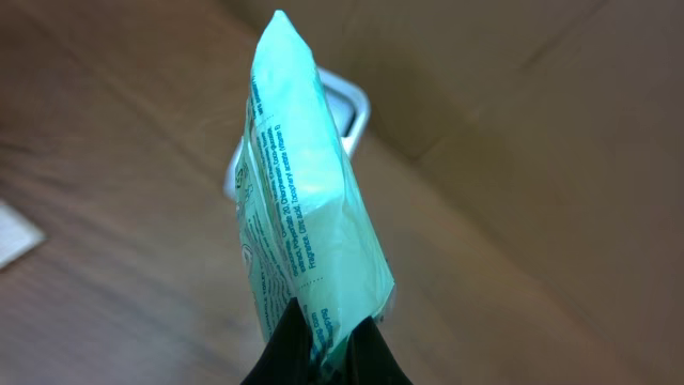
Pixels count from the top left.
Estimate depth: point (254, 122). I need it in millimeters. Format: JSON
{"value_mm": 94}
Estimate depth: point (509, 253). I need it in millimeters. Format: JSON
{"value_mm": 409}
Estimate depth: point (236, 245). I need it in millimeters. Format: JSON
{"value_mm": 320}
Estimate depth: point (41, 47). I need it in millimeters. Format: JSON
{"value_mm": 327}
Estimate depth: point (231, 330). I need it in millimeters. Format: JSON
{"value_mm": 293}
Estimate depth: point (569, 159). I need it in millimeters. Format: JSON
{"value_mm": 289}
